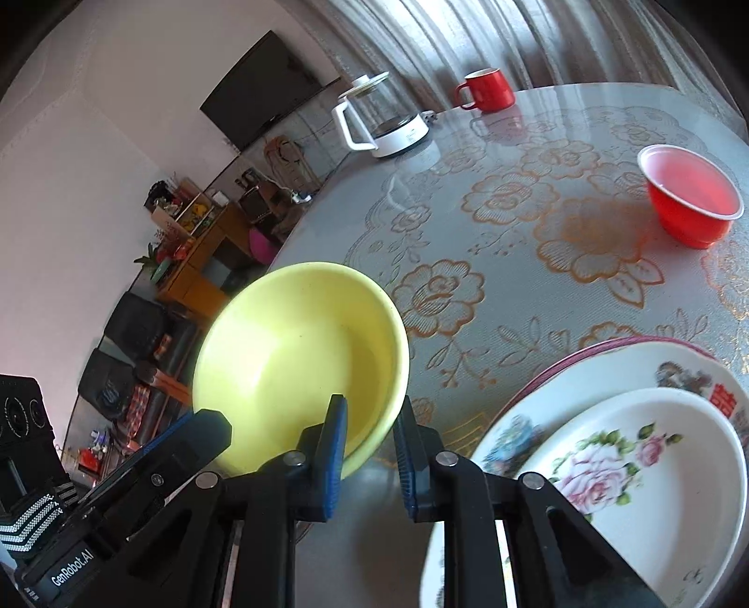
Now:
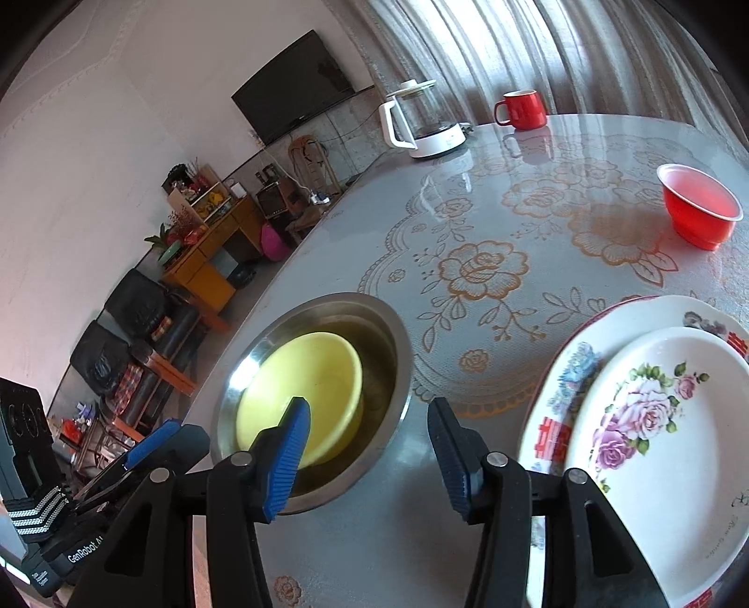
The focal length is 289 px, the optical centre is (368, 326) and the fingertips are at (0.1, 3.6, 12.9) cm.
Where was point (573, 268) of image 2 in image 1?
[535, 291]
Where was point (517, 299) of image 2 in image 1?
[469, 335]
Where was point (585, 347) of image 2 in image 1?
[521, 421]
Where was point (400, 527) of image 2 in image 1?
[364, 559]
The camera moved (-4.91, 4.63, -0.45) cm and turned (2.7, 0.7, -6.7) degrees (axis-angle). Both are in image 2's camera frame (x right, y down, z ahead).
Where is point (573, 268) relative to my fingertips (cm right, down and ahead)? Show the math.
Same point in image 1: (535, 291)
Lens distortion: too large to triangulate
Depth by eye ≈ 19.5 cm
Right of the camera ≈ 17.3 cm
Down from the camera ≈ -4.9 cm
From the fingertips = (right, down, depth) - fingertips = (17.3, -4.9, 19.5) - (0.1, 3.6, 12.9) = (17.2, -8.5, 6.6) cm
Between the fingers? no
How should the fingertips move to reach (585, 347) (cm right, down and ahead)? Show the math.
Same point in image 1: (521, 421)
Lens distortion: too large to triangulate
Depth by eye ≈ 11.7 cm
Right of the camera ≈ 11.2 cm
Down from the camera ≈ 1.1 cm
From the fingertips = (right, down, depth) - fingertips = (11.2, 1.1, 11.7) - (0.1, 3.6, 12.9) = (11.1, -2.5, -1.2) cm
Between the fingers? no
